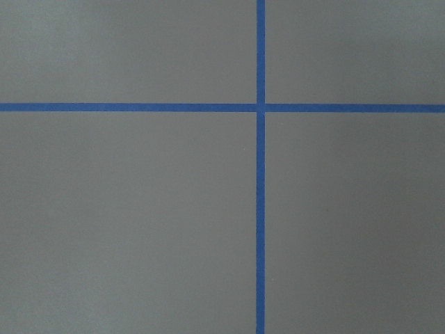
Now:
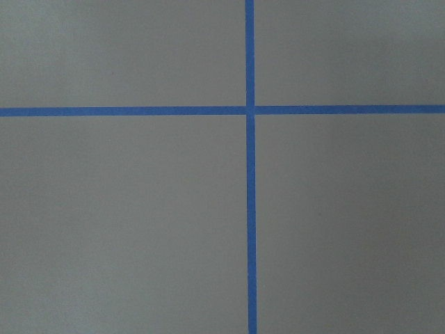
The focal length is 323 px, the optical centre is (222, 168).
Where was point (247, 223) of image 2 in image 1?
[256, 218]
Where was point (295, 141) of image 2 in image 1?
[304, 138]
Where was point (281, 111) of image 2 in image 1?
[291, 109]
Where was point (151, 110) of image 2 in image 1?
[164, 106]
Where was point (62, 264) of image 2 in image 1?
[74, 255]
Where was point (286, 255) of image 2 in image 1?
[294, 249]
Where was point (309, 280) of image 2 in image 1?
[317, 274]
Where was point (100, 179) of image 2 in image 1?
[113, 173]
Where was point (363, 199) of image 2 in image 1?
[370, 195]
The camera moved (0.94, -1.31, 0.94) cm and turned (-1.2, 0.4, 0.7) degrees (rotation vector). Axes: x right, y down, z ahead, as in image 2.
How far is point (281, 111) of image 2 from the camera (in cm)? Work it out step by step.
Same point in image 1: (291, 109)
Lens distortion: small
With the camera's turn undone = (291, 109) rotated by (1.2, -0.4, -0.7) degrees = (288, 101)
Parallax in y = 101 − 111 = -10 px
Pixels from centre = 101 − 168 = -67 px
Depth = (focal length × move down − pixels from centre × move ahead) / parallax = (323 × (-1.31) − (-67) × 0.94) / (-10) = (-423.13 − (-62.98)) / (-10) = -360.15 / (-10) = 36.0 cm
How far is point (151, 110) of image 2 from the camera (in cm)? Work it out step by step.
Same point in image 1: (164, 106)
Lens distortion: small
With the camera's turn undone = (164, 106) rotated by (1.2, -0.4, -0.7) degrees = (161, 100)
Parallax in x = 161 − 151 = 10 px
Pixels from centre = 161 − 222 = -61 px
Depth = (focal length × move right − pixels from centre × move ahead) / parallax = (323 × 0.94 − (-61) × 0.94) / 10 = (303.62 − (-57.34)) / 10 = 360.96 / 10 = 36.1 cm
